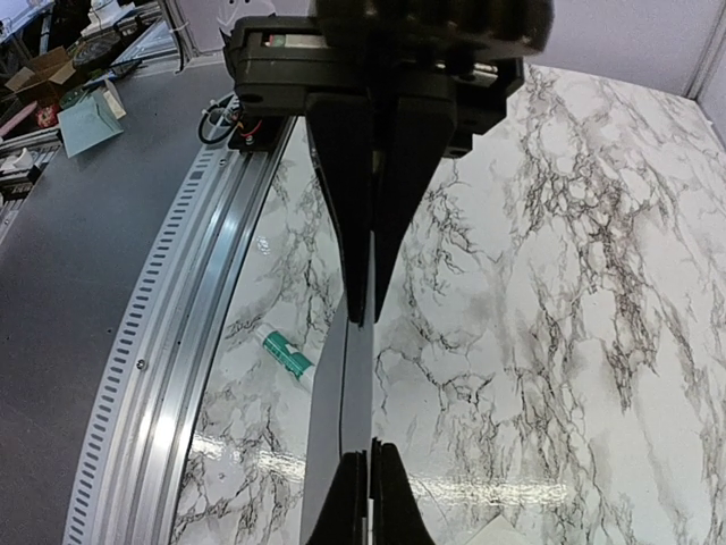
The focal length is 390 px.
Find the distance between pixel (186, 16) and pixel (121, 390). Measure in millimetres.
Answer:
about 669 millimetres
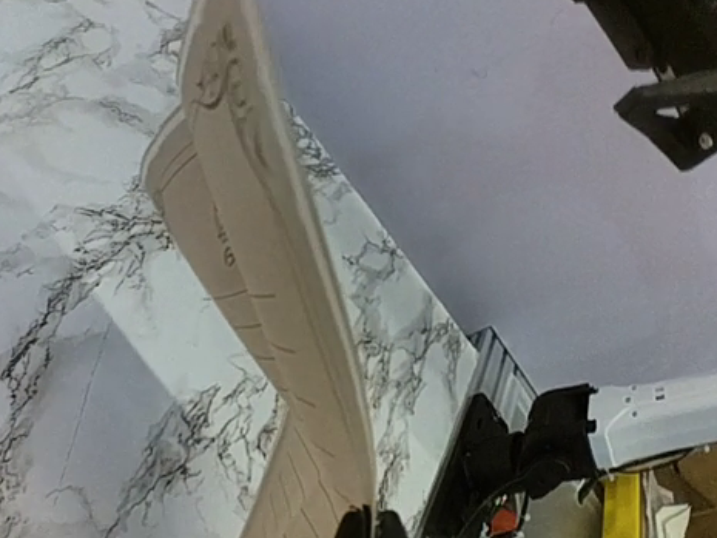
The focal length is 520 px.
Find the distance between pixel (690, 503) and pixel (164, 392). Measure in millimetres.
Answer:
about 2674 millimetres
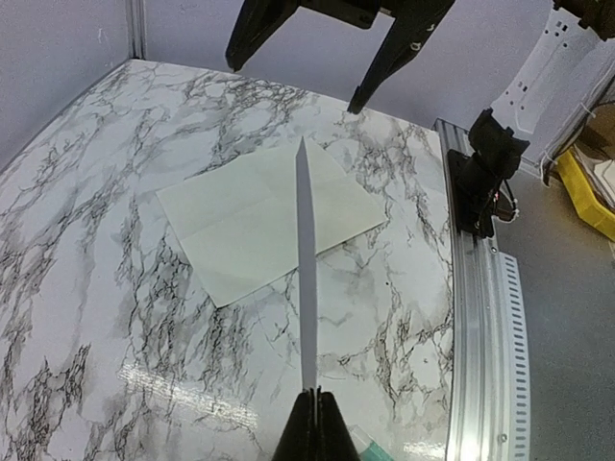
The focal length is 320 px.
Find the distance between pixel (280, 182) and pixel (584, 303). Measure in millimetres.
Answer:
about 560 millimetres
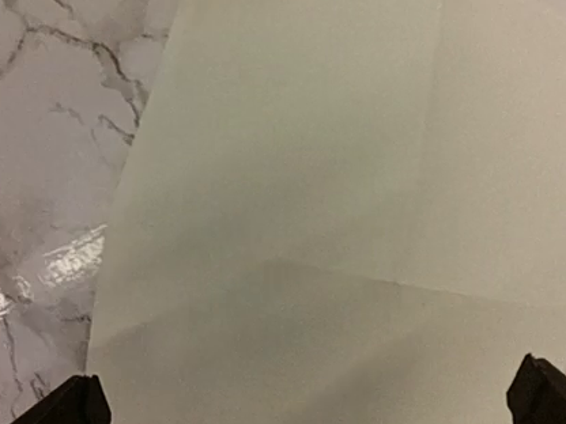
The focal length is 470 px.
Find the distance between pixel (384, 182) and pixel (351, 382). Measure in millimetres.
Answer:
about 74 millimetres
